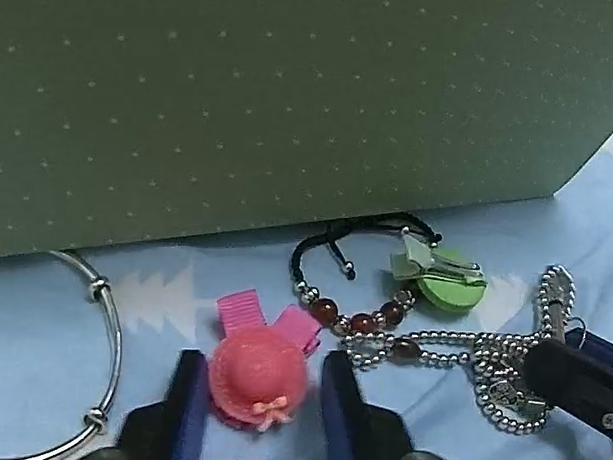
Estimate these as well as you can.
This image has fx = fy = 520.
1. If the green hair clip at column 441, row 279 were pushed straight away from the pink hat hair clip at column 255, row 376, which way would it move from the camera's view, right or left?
Right
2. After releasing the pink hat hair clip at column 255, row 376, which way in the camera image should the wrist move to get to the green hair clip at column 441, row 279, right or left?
Right
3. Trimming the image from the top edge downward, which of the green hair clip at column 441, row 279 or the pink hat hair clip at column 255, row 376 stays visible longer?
The pink hat hair clip
